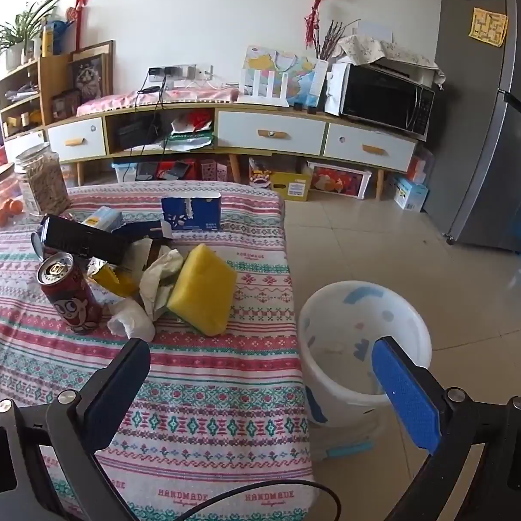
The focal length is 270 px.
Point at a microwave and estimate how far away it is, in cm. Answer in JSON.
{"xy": [364, 93], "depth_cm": 89.8}
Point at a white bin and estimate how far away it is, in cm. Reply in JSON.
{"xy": [343, 317], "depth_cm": 41.2}
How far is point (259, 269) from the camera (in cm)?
36.8
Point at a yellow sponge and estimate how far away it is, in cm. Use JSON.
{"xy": [201, 295], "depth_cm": 25.5}
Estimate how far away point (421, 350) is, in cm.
29.9
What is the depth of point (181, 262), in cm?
29.3
